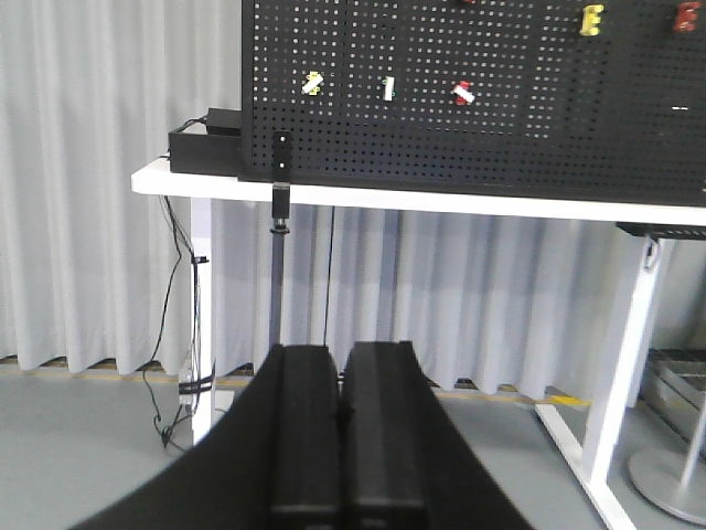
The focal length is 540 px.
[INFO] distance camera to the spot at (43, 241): 1.74 m
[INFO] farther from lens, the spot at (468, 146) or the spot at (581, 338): The spot at (581, 338)
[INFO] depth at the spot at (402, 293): 1.75 m
